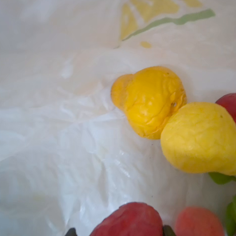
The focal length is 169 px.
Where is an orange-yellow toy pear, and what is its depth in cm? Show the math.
Position in the image: (149, 100)
Endpoints: (127, 117), (179, 77)
Size in pixels = sqrt((179 - 127)^2 + (117 - 77)^2) = 66 px
Actual size: about 5.8 cm
Distance = focal length * actual size / size in pixels = 169 * 5.8 / 66 = 14.9 cm
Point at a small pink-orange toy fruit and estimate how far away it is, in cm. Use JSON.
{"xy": [200, 233], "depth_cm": 13.4}
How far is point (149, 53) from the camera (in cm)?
22.8
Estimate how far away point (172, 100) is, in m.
0.147
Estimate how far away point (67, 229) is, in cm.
18.2
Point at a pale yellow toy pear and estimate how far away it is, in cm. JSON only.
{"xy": [201, 139], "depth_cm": 11.5}
